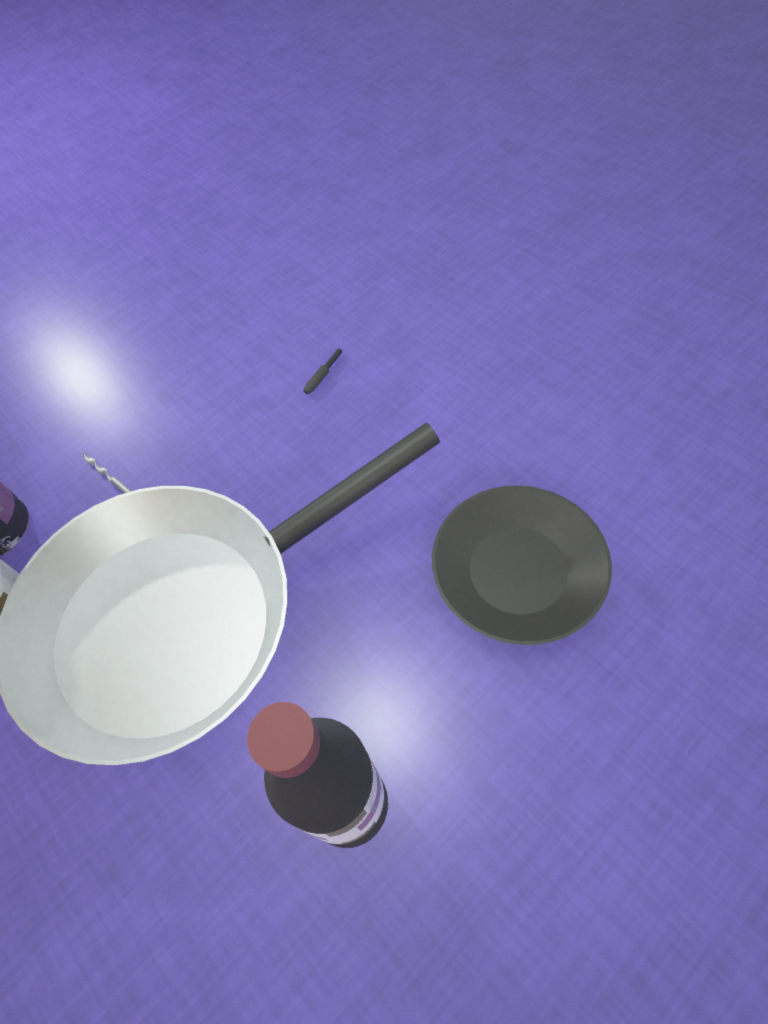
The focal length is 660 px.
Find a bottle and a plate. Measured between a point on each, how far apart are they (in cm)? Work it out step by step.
Bottle: pixel (318, 775), depth ~ 32.0 cm
Plate: pixel (521, 565), depth ~ 57.3 cm
Offset in the image plane ~ 17.2 cm
Depth offset = 57.3 - 32.0 = 25.3 cm
Distance = sqrt(offset in the image plane**2 + depth offset**2) = sqrt(17.2**2 + 25.3**2) = 30.6 cm
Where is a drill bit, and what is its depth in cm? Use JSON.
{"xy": [106, 474], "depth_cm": 65.7}
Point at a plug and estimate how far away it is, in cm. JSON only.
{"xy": [321, 373], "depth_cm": 69.9}
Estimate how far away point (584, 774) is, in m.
0.488
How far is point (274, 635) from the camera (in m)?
0.523
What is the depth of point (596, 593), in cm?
53.9
